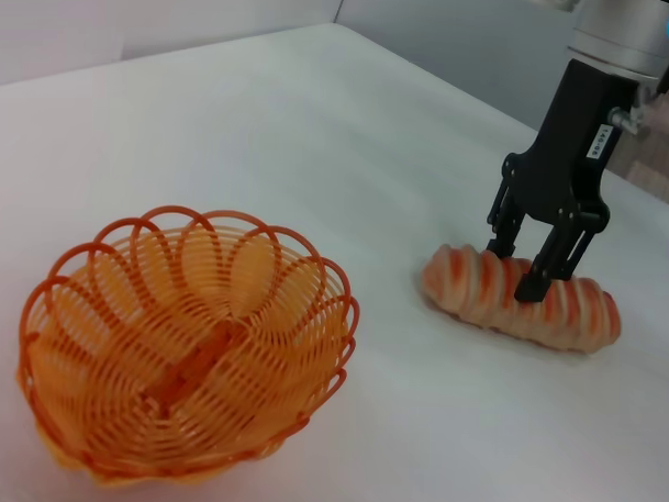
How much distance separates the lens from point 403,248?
0.49m

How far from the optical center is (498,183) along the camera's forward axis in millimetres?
653

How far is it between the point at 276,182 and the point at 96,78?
0.548 ft

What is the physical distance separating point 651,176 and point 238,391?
285.8 cm

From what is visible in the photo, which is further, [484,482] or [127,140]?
[127,140]

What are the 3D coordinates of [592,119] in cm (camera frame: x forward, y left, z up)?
(37.0, -14.1, 7.2)

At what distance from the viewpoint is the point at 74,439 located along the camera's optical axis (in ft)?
0.83

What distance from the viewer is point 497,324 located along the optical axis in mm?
444

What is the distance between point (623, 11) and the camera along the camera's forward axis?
0.35 metres

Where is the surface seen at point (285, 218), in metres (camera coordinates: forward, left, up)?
(0.468, 0.035, 0.023)

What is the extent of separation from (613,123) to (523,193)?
0.07 metres

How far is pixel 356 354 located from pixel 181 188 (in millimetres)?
168

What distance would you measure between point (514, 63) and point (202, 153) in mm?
516

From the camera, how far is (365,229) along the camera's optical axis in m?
0.50

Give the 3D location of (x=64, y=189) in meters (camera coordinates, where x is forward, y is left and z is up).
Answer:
(0.405, 0.162, 0.037)

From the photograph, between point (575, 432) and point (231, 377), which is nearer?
point (231, 377)

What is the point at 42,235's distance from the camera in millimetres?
367

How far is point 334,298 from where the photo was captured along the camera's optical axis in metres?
0.36

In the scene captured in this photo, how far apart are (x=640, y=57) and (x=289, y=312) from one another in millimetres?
228

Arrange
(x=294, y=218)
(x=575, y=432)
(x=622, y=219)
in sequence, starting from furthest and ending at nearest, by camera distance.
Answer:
(x=622, y=219), (x=294, y=218), (x=575, y=432)

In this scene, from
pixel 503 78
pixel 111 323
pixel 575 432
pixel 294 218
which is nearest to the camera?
pixel 111 323

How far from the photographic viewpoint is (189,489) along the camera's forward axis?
0.28 m

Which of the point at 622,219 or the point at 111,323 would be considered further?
the point at 622,219
